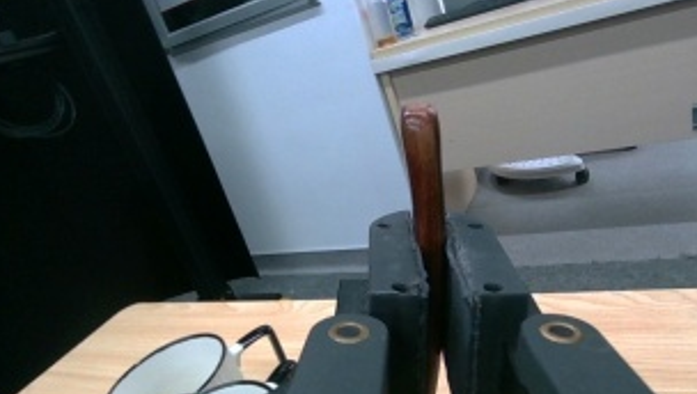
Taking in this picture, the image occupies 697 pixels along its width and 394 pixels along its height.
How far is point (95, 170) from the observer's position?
1.594 metres

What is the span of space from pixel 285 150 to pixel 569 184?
1071 millimetres

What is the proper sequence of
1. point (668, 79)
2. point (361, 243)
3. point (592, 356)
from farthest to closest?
point (361, 243) > point (668, 79) > point (592, 356)

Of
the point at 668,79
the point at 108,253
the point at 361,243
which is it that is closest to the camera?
the point at 668,79

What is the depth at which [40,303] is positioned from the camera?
56.19 inches

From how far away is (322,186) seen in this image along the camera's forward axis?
5.789ft

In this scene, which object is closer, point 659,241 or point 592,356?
point 592,356

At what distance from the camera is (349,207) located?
1756 mm

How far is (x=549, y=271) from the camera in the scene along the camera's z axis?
4.639ft

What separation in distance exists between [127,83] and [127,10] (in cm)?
20.6

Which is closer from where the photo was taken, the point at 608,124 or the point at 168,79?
the point at 608,124

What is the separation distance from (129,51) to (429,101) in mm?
895

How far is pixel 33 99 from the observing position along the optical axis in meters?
1.481

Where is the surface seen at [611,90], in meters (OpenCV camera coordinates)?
(0.673, -0.274, 1.240)

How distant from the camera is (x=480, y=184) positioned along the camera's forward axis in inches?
83.78

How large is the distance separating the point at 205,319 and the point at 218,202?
3.610 feet

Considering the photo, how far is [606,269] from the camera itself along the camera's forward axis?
4.371ft

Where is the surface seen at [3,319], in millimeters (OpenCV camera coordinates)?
(-902, 323, 1348)

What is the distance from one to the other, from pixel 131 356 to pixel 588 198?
1.588 metres

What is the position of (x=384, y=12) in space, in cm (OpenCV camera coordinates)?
(11.0, -55.5, 152.3)

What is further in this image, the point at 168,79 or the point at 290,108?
the point at 290,108

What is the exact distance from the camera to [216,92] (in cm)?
176.5

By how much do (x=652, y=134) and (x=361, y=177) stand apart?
0.868 metres
